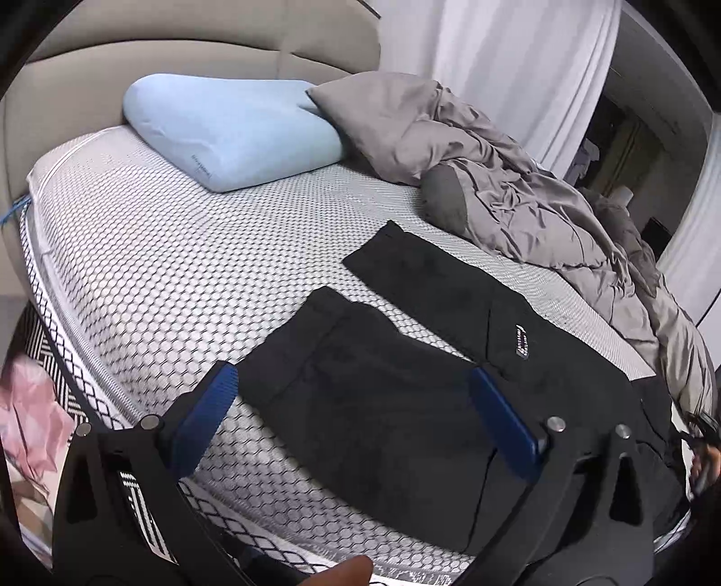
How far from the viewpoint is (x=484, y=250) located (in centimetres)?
60.5

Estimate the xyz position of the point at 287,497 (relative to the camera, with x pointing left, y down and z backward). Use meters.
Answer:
(0.048, 0.157, -0.158)

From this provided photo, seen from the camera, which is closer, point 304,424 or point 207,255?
point 304,424

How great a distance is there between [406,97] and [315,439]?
865 mm

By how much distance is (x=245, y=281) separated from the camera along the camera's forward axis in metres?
0.30

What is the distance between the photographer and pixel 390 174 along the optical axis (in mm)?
680

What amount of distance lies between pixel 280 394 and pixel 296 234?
25.9cm

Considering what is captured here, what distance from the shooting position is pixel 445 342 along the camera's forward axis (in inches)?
12.94

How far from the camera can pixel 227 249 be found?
0.33 metres

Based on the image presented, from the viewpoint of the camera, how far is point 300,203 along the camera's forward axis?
0.49 m

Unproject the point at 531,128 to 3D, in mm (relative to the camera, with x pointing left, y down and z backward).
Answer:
(-1367, -1198, -1548)

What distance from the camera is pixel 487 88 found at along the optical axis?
4.978 feet

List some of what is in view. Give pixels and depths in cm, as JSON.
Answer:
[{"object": "light blue pillow", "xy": [225, 130], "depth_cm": 41.6}, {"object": "rumpled grey duvet", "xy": [518, 189], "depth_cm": 73.2}, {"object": "honeycomb-patterned mattress", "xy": [180, 270], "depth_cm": 27.3}]

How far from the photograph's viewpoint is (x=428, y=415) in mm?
226

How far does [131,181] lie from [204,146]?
14.7cm

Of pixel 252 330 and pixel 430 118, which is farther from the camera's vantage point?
pixel 430 118

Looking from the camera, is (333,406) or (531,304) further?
(531,304)

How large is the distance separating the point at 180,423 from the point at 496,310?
455 millimetres
